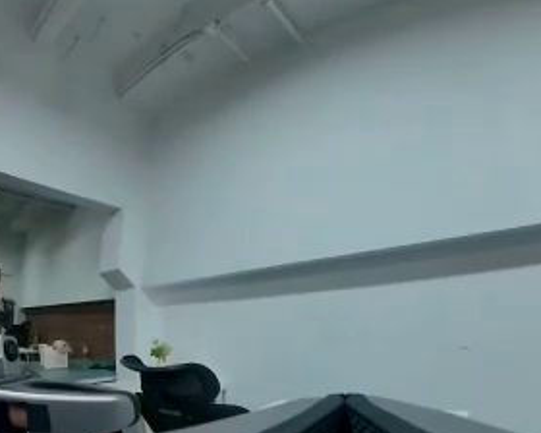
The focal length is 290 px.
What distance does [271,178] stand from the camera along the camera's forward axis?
5.781 feet

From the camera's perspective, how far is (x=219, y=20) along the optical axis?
1.828 meters

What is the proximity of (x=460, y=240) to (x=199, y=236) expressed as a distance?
1613 millimetres

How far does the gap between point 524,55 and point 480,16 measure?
15.08 inches

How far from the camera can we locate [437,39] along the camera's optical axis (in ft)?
4.362

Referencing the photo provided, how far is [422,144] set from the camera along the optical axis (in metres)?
1.241

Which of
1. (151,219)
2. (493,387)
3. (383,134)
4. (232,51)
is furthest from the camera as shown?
(151,219)

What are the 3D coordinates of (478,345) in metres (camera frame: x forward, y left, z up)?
(0.968, -0.877, -0.556)

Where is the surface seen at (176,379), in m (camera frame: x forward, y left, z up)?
(0.798, 0.296, -0.463)

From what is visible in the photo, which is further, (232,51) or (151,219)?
(151,219)

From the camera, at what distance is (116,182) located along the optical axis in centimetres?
250.4

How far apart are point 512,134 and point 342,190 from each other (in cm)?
85.2

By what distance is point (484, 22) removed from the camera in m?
1.185

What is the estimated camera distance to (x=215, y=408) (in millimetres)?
780

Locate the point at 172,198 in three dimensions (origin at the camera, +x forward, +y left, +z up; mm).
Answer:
(2370, 766, 149)

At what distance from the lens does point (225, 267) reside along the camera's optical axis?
1.821m

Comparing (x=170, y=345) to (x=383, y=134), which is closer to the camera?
(x=383, y=134)

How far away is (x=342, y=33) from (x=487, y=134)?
119.7cm

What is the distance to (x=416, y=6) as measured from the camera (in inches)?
58.10

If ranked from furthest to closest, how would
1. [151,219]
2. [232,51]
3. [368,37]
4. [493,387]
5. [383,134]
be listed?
[151,219] → [232,51] → [368,37] → [383,134] → [493,387]

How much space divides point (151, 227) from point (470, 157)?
7.673ft

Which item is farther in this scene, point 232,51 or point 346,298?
point 232,51

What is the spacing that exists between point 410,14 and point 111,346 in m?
3.756
